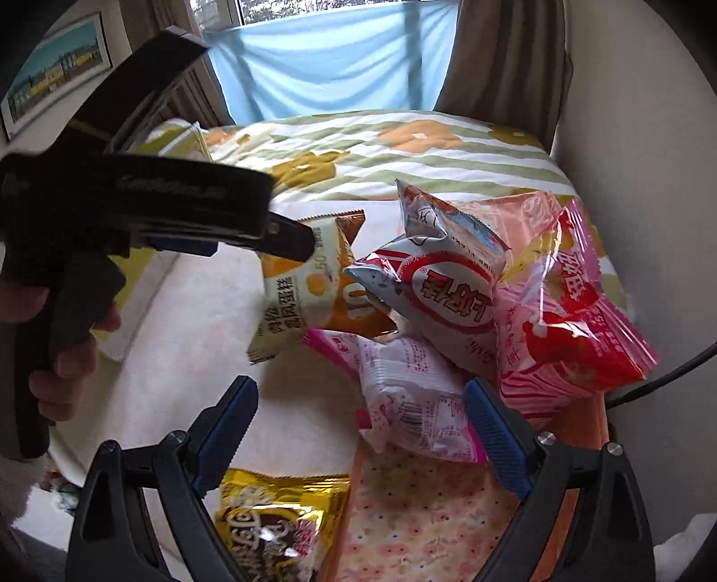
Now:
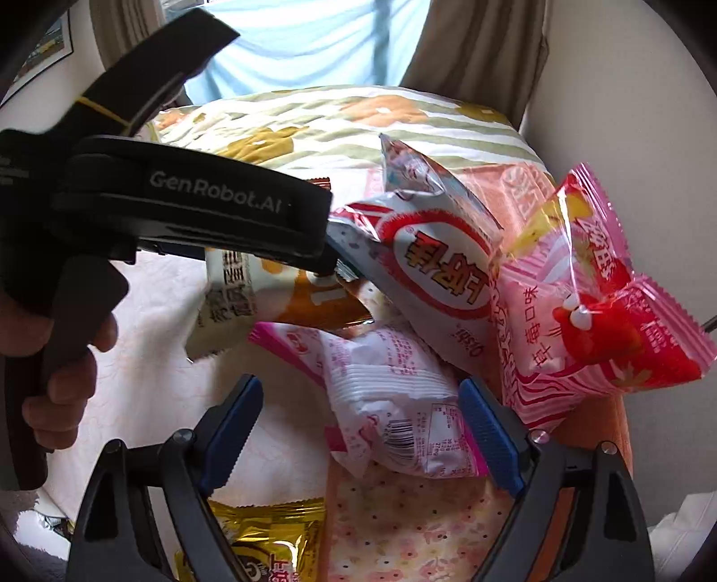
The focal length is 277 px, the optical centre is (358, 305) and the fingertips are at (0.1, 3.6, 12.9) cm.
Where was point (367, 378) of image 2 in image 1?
[388, 369]
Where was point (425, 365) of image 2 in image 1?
[435, 365]
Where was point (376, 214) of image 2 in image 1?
[397, 259]
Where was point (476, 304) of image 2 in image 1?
[482, 321]
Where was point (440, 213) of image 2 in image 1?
[445, 254]
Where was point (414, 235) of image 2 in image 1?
[427, 273]
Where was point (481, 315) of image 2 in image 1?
[486, 329]
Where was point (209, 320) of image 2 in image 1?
[267, 331]
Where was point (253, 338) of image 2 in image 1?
[305, 341]
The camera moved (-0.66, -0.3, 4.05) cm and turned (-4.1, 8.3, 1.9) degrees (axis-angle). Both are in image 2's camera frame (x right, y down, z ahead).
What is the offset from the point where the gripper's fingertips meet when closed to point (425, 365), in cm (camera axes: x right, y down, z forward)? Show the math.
Same point in image 1: (435, 365)
Lens distortion: too large to triangulate
Estimated depth ≈ 11.5 cm
Right of the camera = (x - centre x) × depth / focal length = (425 - 358) × 11.5 / 277 = 2.8 cm
Down from the camera = (y - centre y) × depth / focal length = (365 - 305) × 11.5 / 277 = 2.5 cm
From the fingertips = (right, down, depth) - fingertips = (2.8, 2.5, 11.5) - (0.1, 3.6, 12.9) = (2.7, -1.1, -1.4) cm
Between the fingers? maybe
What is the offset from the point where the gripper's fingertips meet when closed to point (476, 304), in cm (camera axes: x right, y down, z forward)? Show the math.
Same point in image 1: (482, 321)
Lens distortion: small
Corrected for the turn = (482, 321) rotated by (4.1, -8.3, -1.9) degrees = (436, 298)
Parallax in x = 436 - 476 = -40 px
Pixels from centre = 436 - 358 = 78 px
Depth = (focal length × move right - pixels from centre × move ahead) / parallax = (277 × (-0.66) - 78 × 4.05) / (-40) = (-182.82 - 315.9) / (-40) = -498.72 / (-40) = 12.5 cm
Right of the camera ≈ 5.7 cm
Down from the camera ≈ 0.0 cm
From the fingertips = (right, down, depth) - fingertips = (5.7, 0.0, 12.5) - (0.1, 3.6, 12.9) = (5.6, -3.6, -0.4) cm
Between the fingers? no
